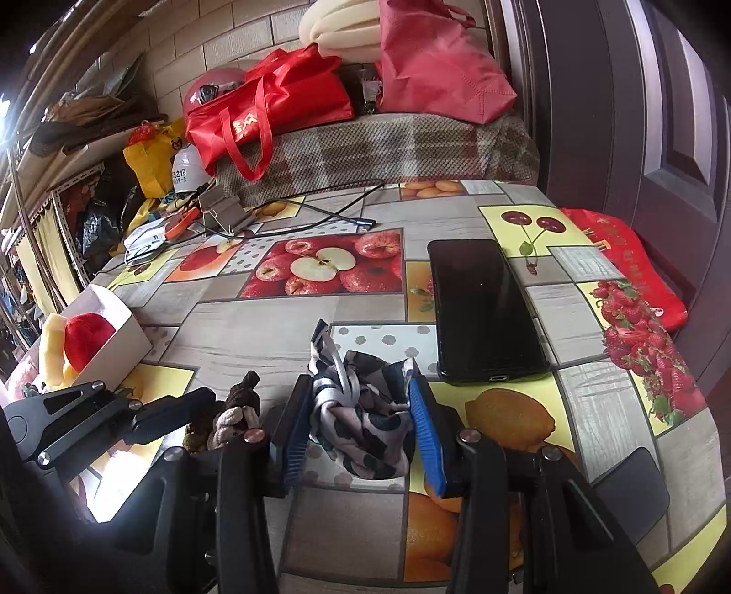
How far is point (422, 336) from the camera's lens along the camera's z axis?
193 mm

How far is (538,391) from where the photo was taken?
0.466 ft

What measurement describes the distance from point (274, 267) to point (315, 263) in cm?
4.8

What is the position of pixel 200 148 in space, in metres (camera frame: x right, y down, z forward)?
(-0.388, -0.389, 0.514)

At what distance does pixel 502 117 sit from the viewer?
1.232 feet

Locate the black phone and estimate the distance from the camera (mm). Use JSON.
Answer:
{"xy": [487, 315], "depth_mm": 187}

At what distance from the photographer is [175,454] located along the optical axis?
2.52 inches

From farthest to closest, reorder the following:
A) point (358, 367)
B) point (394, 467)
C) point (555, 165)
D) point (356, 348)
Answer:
point (555, 165) > point (356, 348) > point (358, 367) > point (394, 467)

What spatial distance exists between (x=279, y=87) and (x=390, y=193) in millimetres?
338

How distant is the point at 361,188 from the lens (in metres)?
0.440

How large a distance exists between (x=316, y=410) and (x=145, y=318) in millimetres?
286

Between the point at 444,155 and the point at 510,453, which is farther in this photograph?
the point at 444,155

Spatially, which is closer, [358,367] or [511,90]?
[358,367]

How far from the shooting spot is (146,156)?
577 millimetres

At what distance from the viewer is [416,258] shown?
26.4 centimetres

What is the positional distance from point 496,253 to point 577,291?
3.40 inches

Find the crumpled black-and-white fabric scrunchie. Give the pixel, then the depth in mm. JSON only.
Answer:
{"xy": [361, 411], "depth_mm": 103}

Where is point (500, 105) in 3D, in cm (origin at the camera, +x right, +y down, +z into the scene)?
(24.1, -35.7, 35.1)

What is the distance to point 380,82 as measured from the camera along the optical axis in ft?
1.721
